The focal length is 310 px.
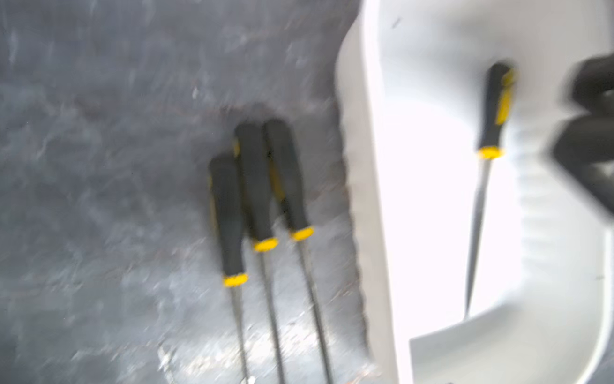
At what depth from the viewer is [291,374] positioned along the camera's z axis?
0.613ft

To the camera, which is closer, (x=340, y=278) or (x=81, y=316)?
(x=81, y=316)

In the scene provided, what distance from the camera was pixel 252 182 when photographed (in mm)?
163

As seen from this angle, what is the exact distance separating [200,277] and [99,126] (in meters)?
0.080

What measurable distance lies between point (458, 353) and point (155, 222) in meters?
0.212

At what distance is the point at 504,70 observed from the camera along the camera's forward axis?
206mm

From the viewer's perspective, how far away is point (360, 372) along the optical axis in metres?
0.199

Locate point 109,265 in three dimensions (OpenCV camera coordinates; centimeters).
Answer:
(-9.3, 3.4, 16.4)

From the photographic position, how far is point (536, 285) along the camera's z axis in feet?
0.694

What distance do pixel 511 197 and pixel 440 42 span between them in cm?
11.9

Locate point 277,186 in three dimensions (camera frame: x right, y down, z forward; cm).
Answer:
(-1.4, -0.2, 17.0)

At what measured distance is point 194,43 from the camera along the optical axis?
0.172 m

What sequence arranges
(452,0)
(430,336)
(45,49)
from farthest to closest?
(430,336)
(452,0)
(45,49)

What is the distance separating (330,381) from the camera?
0.193 m

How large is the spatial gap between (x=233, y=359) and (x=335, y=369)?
2.53 inches

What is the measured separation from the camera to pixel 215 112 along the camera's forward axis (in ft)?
0.574

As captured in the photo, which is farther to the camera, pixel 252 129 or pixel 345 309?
pixel 345 309

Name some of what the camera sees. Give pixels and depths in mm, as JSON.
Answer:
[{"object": "white rectangular plastic storage box", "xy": [441, 24], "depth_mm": 201}]
